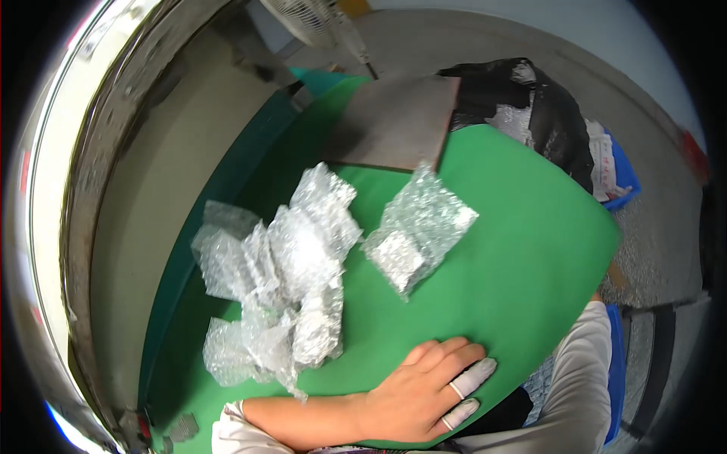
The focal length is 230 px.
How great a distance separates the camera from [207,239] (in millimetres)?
247

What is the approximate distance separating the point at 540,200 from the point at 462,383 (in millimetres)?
203

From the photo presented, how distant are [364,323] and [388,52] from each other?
2503 mm

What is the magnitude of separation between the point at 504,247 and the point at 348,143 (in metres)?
0.27

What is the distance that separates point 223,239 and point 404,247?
218 mm

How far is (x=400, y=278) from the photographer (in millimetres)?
236

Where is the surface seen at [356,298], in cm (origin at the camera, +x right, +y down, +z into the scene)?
(-0.8, 7.4, 27.5)

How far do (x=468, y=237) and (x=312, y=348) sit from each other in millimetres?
196

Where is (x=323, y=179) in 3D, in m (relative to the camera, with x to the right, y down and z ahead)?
(-0.041, -0.059, 0.234)

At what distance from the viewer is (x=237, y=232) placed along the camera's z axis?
0.33m

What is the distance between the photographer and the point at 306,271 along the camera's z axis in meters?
0.26

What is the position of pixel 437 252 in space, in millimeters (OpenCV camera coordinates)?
(77, 16, 232)

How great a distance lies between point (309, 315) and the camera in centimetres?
20.6

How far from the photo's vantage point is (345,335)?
0.27 meters

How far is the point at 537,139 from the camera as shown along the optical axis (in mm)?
350

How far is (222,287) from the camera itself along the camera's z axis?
24.3cm

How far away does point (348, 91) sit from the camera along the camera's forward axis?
0.40 metres
